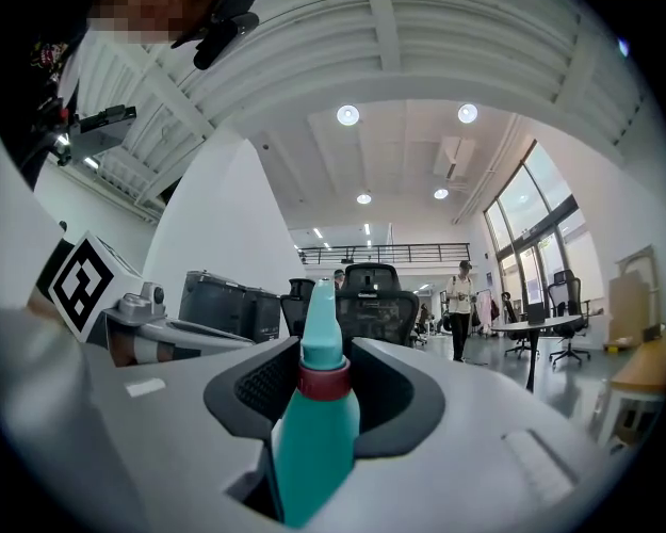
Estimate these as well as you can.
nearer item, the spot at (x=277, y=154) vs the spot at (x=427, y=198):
spot at (x=277, y=154)
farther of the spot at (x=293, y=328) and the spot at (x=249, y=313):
spot at (x=249, y=313)
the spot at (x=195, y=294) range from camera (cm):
103
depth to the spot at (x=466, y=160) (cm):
319
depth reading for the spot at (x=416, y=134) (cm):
315
